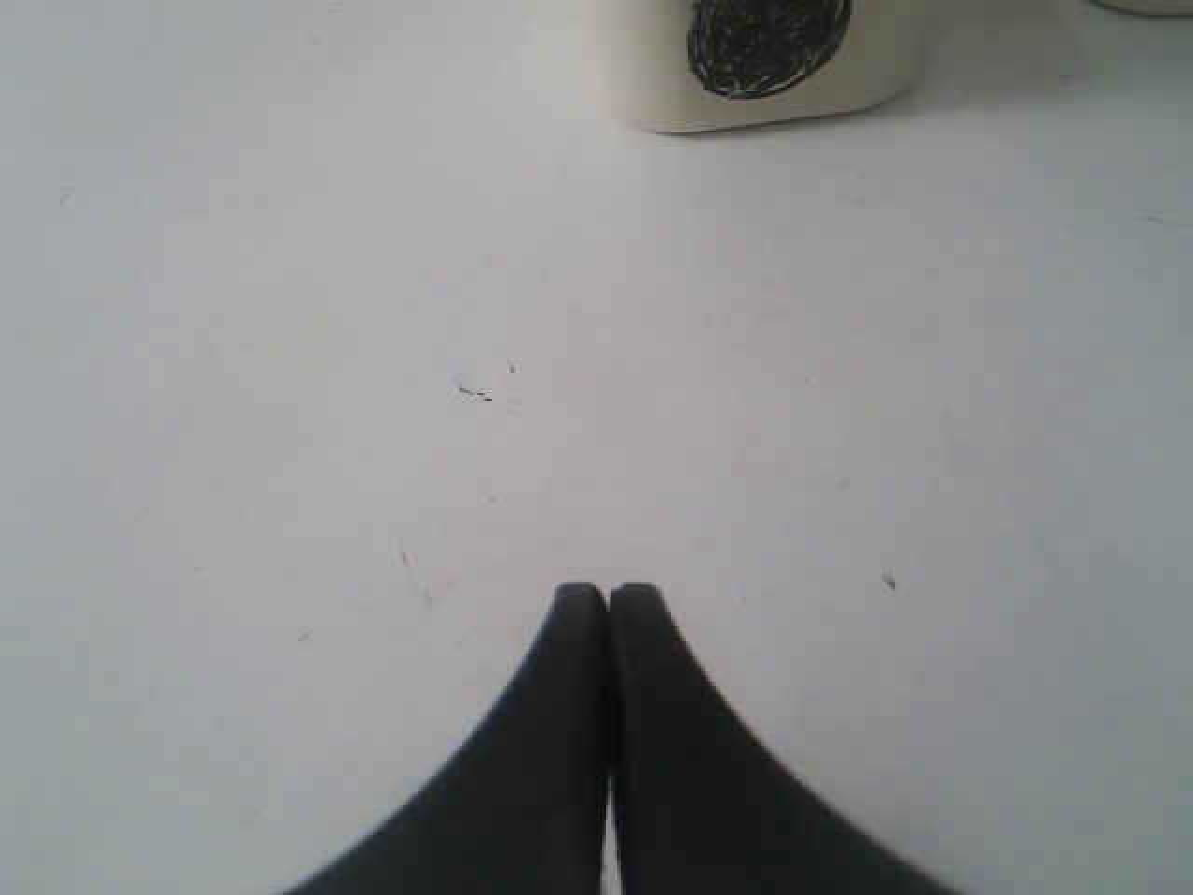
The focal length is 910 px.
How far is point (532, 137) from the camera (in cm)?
40.0
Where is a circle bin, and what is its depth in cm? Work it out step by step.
Position in the image: (755, 56)
Edge pixels: (603, 66), (918, 66)
Apparent size = 918 - 603 = 315 px
Actual size ~ 12.2 cm
Distance from the camera = focal length * actual size / apparent size = 910 * 12.2 / 315 = 35.2 cm
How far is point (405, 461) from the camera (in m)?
0.303
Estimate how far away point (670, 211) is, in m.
0.365
